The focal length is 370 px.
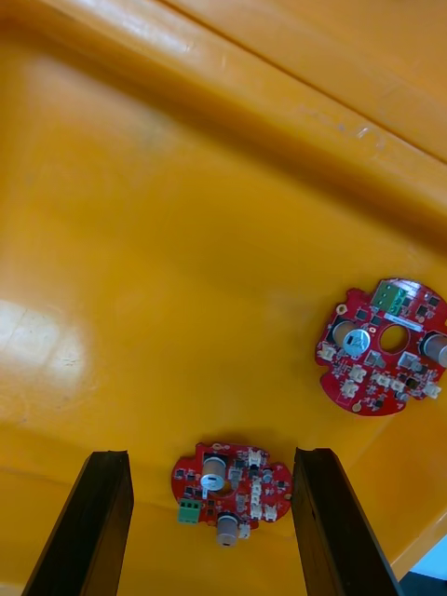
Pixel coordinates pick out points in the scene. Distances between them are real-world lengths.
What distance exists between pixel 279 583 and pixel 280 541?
0.029m

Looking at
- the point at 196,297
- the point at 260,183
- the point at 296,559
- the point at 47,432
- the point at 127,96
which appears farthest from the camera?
the point at 296,559

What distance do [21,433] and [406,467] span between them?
25.7cm

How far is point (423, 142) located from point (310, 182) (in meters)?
0.068

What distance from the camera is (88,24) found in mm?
110

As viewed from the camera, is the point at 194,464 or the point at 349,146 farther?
the point at 194,464

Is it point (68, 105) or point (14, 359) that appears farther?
point (14, 359)

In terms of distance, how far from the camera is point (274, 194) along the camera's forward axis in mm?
191

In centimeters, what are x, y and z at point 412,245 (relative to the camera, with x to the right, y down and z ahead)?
(11.2, -2.5, 20.7)

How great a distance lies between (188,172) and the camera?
18.4 cm

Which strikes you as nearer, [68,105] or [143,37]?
[143,37]

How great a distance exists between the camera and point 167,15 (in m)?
0.108

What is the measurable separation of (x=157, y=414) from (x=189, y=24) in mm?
216

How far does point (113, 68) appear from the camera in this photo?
147mm

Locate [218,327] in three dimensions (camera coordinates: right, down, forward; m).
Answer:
(0.002, 0.023, 0.221)

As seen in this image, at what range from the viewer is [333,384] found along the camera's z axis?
0.743ft

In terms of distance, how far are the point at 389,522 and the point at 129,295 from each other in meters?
0.221

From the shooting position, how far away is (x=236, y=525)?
27.4 cm

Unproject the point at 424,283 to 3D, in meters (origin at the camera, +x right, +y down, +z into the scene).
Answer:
(0.126, -0.003, 0.219)

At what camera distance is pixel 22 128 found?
0.559ft

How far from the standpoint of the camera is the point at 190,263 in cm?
20.3

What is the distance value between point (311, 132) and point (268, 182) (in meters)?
0.067

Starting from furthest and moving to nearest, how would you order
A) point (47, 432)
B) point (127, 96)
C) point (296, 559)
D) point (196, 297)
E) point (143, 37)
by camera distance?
point (296, 559)
point (47, 432)
point (196, 297)
point (127, 96)
point (143, 37)
